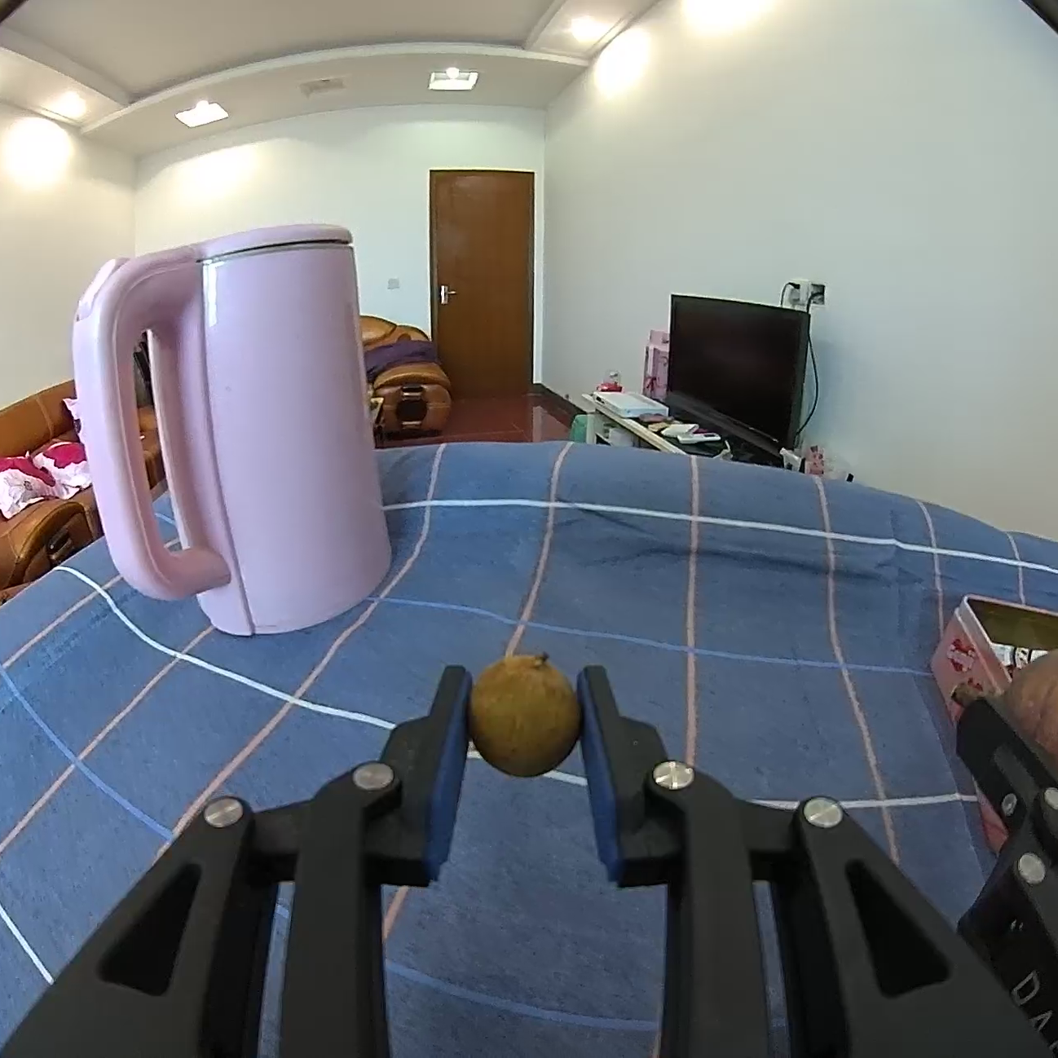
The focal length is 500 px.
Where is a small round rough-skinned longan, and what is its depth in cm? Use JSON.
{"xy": [526, 714], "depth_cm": 10.6}
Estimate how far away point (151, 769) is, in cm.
16.1
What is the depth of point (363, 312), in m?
3.592
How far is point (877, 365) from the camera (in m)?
1.102
